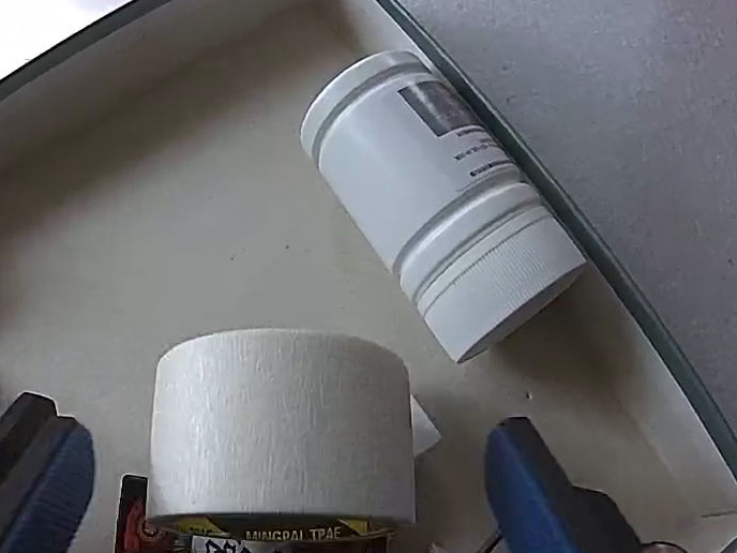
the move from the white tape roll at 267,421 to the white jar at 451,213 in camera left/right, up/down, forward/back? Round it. right 4 centimetres, up 4 centimetres, forward 2 centimetres
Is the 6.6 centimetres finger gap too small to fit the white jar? no
